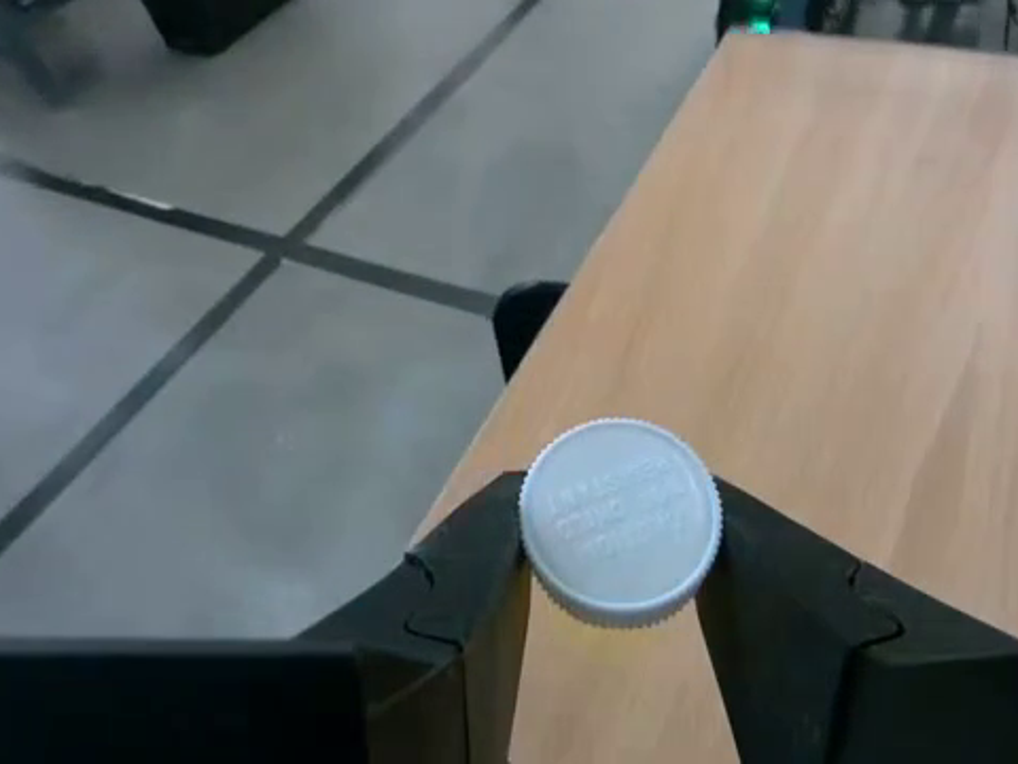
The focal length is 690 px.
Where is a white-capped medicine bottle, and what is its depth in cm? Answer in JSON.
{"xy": [620, 521], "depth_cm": 8.7}
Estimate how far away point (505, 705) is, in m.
0.081
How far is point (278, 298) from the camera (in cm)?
175.0
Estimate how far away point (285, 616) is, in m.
1.221
